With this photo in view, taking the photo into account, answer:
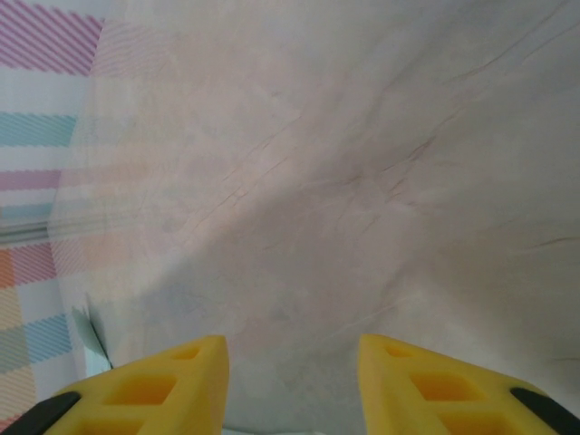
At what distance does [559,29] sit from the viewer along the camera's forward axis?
73 mm

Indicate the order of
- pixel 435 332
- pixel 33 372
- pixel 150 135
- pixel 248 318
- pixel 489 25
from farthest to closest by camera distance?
pixel 33 372, pixel 150 135, pixel 248 318, pixel 435 332, pixel 489 25

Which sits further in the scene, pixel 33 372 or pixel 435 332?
pixel 33 372

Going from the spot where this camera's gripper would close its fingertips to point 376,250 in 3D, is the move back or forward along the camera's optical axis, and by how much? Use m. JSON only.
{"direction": "forward", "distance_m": 0.024}

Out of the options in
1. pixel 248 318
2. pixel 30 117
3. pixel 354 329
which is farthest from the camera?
pixel 30 117

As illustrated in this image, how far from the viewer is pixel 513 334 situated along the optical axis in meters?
0.089

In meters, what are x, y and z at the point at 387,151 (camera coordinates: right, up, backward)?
(0.031, 0.020, -0.108)

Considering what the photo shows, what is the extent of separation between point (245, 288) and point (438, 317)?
0.103m

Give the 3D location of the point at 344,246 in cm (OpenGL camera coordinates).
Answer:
(2.1, -1.0, -12.7)

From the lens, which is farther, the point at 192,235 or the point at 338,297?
the point at 192,235

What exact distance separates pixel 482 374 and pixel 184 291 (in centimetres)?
20.7

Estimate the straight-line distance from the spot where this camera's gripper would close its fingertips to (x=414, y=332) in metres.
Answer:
0.042

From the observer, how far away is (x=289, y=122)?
0.459 feet

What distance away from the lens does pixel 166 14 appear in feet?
0.676

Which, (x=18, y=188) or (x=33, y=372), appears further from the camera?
(x=33, y=372)

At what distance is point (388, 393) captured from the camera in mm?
66

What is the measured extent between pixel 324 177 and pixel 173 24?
0.467 feet

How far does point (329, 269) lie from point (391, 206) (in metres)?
0.037

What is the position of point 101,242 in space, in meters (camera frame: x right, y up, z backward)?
(-0.215, -0.028, -0.413)

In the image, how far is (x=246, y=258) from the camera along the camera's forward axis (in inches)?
6.99

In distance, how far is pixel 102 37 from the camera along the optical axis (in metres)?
0.301

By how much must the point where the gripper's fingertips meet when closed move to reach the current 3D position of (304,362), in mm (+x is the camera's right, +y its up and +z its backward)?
(7, -27, -61)

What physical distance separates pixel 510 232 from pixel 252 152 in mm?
108

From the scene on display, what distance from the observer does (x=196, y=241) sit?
21.9 cm

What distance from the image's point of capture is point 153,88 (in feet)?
0.772

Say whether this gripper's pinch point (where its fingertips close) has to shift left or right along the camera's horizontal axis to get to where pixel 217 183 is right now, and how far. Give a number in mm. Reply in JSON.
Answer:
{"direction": "left", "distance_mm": 37}

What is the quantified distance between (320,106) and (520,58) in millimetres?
62
